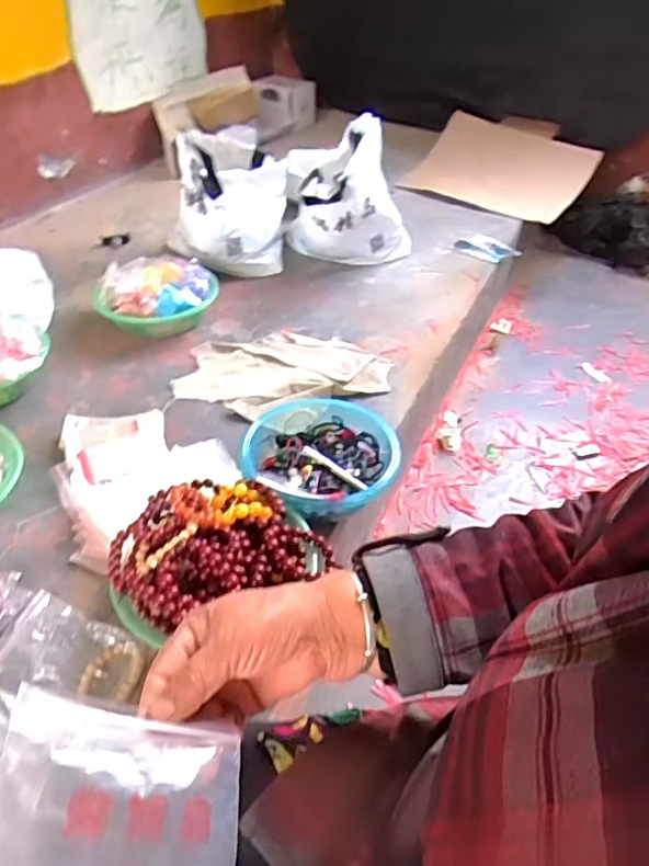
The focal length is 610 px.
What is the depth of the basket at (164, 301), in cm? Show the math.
Edge pixels: (93, 296), (217, 295)
True span ~ 24.6 cm
Span in pixels = sqrt((217 - 93)**2 + (296 - 295)**2) = 124 px
Distance from the camera = focal length * true span / span in pixels = 610 * 24.6 / 124 = 121.0 cm
